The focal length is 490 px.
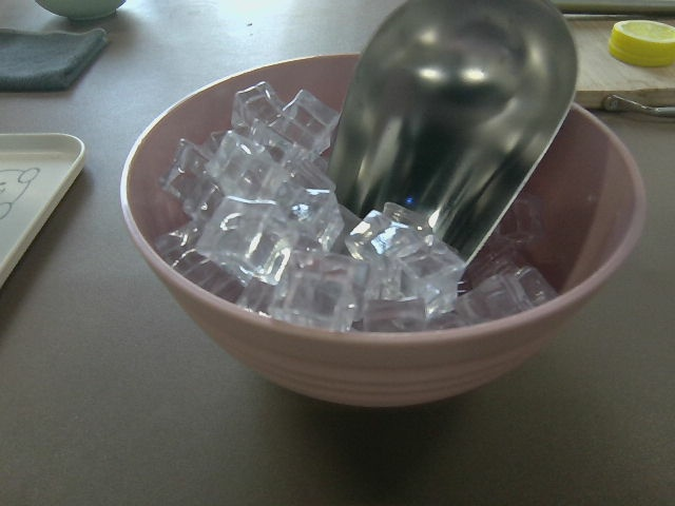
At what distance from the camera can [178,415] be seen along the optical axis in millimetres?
222

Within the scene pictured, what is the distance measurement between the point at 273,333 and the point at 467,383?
6.8 centimetres

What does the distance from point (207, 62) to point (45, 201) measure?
25.1 cm

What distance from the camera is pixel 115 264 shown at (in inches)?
11.56

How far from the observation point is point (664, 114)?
1.314ft

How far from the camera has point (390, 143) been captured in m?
0.226

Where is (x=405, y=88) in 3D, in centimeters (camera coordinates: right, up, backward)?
(3.1, 7.6, -22.3)

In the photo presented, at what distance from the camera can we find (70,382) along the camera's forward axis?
0.236 metres

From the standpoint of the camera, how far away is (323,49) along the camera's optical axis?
1.716 ft

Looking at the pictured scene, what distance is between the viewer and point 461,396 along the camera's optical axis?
227mm

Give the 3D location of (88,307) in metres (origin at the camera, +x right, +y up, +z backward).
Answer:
(-0.137, -0.028, -0.269)

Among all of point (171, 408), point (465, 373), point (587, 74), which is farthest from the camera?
point (587, 74)

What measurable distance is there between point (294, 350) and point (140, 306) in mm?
165

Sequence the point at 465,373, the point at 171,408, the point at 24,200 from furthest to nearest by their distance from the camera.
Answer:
1. the point at 24,200
2. the point at 171,408
3. the point at 465,373

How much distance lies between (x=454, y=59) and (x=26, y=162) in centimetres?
32.5

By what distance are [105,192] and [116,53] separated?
0.854ft

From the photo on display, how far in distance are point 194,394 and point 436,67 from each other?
0.186 meters

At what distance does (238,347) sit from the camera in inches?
6.02

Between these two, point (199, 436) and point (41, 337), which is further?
point (41, 337)

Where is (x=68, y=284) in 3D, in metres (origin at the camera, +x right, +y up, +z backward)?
(-0.155, -0.016, -0.282)

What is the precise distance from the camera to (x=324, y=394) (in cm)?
16.1

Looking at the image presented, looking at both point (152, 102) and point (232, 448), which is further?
point (152, 102)

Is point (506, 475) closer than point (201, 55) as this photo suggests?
Yes
